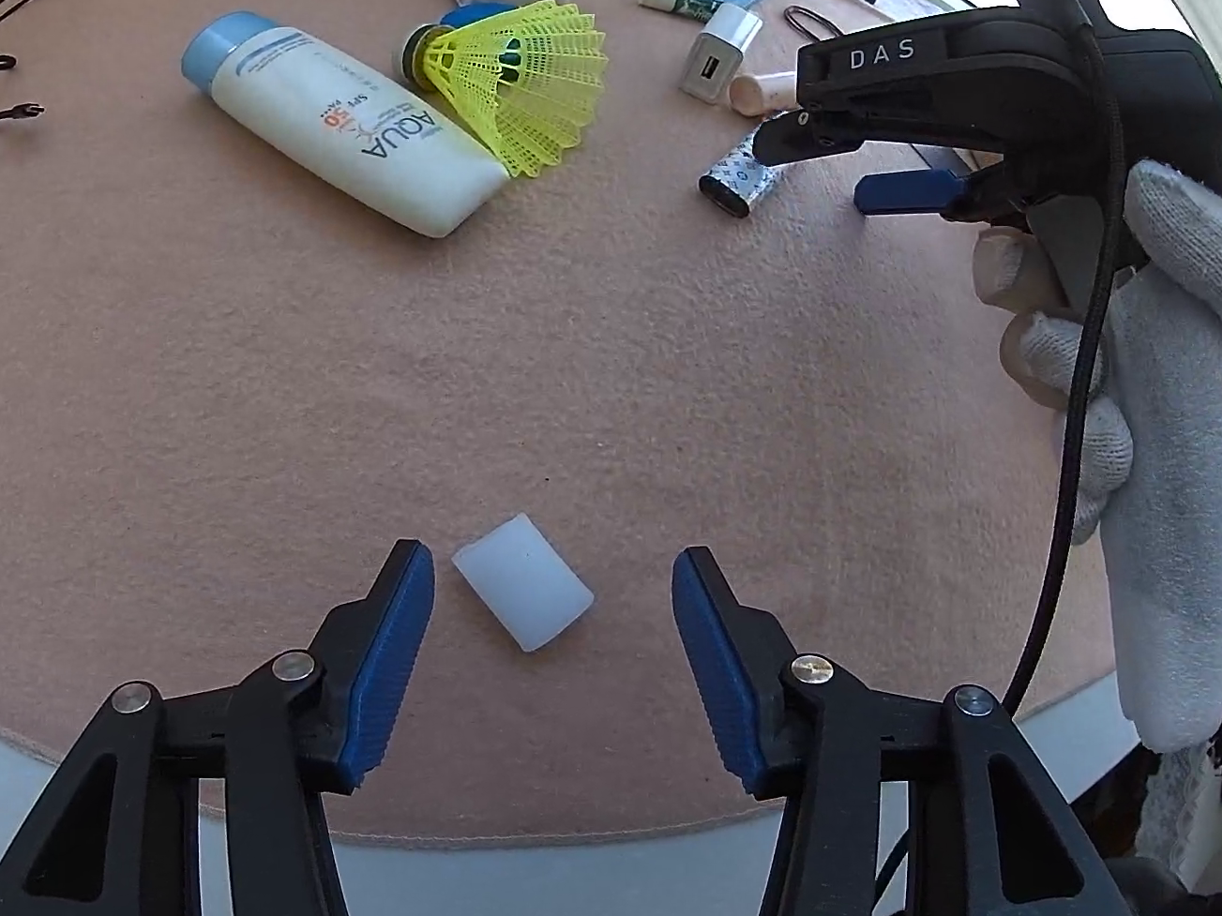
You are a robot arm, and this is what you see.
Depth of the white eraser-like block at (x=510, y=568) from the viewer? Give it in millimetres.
135 millimetres
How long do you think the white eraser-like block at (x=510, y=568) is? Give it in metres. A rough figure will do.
0.03 metres
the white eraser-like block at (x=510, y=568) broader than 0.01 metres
Yes
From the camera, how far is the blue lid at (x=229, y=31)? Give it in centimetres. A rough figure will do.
16 centimetres
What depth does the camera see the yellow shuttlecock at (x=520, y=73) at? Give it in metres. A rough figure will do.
0.17 metres
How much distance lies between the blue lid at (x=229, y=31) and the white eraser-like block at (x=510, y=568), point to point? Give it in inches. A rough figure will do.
9 inches
